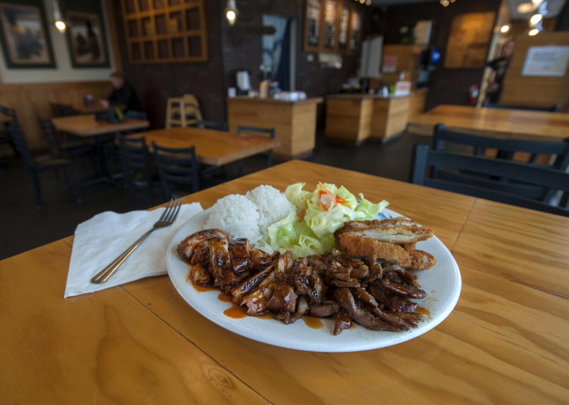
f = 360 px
Q1. Estimate the scoop of white rice at [236, 217]'s real width, not how big it looks in the image.
(a) 2.3 inches
(b) 4.5 inches
A1. (a)

Q2. Work out how long the plate of food at [314, 269] is.
(a) 19.2 inches
(b) 10.9 inches
A2. (b)

Q3. Please, the length of the white paper napkin?
(a) 4.3 inches
(b) 6.8 inches
A3. (b)

